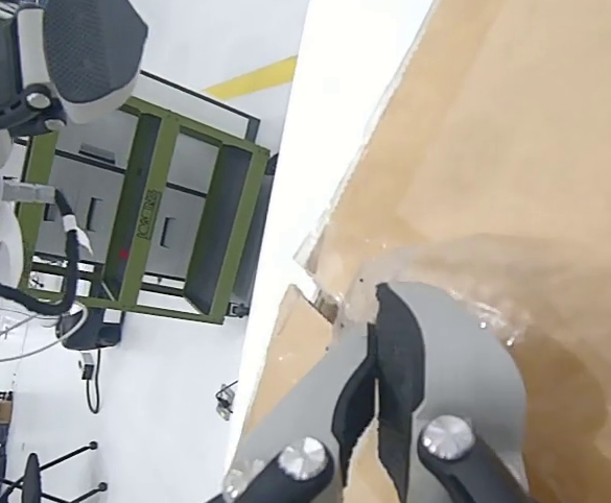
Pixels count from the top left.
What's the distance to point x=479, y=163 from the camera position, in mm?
132
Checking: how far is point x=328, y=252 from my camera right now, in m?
0.184
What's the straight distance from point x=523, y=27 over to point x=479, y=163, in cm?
3.6
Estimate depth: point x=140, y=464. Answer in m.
2.566
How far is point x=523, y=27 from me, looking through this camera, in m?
0.127
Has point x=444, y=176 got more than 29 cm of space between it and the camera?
no
